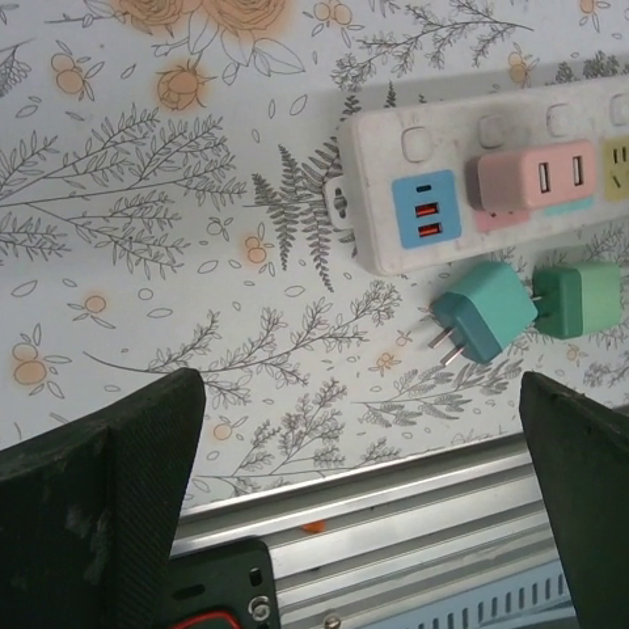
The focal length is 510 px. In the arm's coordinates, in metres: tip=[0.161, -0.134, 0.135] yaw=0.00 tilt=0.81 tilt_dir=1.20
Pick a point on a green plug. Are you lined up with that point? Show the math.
Green plug: at (579, 299)
Going straight down, the gripper lands at: (275, 322)
Error right in the picture ≈ 0.172 m
Error up in the picture ≈ 0.009 m
Picture right, in the arm's axes = (cos(yaw), sin(yaw)) = (cos(0.00), sin(0.00)) = (1.000, 0.000)
Picture up, in the arm's axes = (-sin(yaw), cos(yaw)) = (0.000, 1.000)
Move = error right × picture right + error up × picture up = 0.172 × (1.000, 0.000) + 0.009 × (0.000, 1.000) = (0.172, 0.009) m
Goal = tip + move = (0.161, -0.134) + (0.172, 0.009) = (0.333, -0.125) m
Distance to move = √(0.172² + 0.009²) = 0.172 m
Lined up (within 0.02 m)? 0.172 ≥ 0.02, so no
